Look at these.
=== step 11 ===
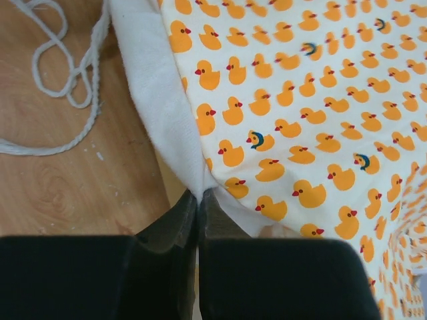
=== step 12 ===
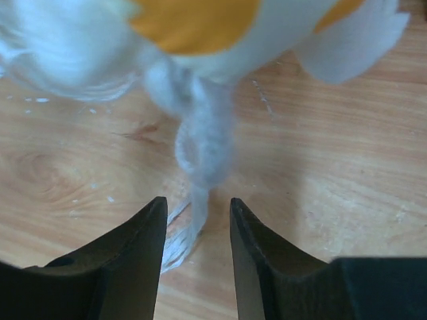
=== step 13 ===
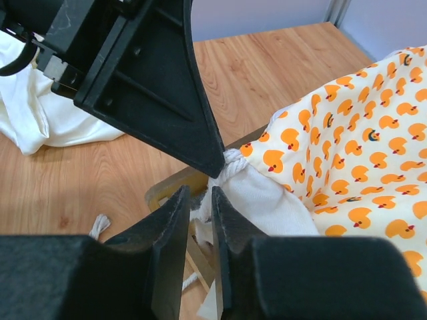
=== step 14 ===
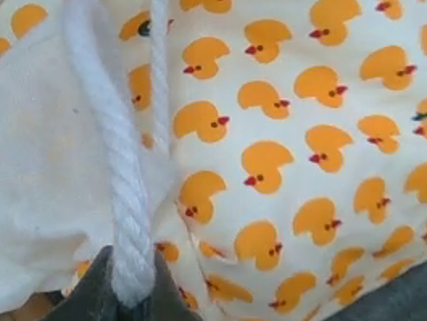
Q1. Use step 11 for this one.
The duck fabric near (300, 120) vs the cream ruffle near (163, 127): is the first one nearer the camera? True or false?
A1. false

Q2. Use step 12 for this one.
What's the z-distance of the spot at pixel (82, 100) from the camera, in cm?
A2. 18.9 cm

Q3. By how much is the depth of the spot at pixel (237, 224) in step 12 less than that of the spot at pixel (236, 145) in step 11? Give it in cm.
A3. 3.5 cm

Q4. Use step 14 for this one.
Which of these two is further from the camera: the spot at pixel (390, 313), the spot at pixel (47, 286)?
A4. the spot at pixel (390, 313)

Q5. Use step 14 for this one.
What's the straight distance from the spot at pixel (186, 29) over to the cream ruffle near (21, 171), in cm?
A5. 6.8 cm

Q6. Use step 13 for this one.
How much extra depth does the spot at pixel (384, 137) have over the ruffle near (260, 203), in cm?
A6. 6.8 cm

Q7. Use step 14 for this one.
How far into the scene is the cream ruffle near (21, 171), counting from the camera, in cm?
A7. 18.5 cm

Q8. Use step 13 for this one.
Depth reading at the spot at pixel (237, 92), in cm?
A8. 46.5 cm

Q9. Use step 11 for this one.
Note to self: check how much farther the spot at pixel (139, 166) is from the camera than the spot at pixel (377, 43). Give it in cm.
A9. 5.3 cm

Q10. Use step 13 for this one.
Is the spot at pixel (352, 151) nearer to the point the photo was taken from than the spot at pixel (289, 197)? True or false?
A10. false

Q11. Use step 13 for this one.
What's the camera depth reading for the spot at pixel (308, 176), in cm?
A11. 19.6 cm

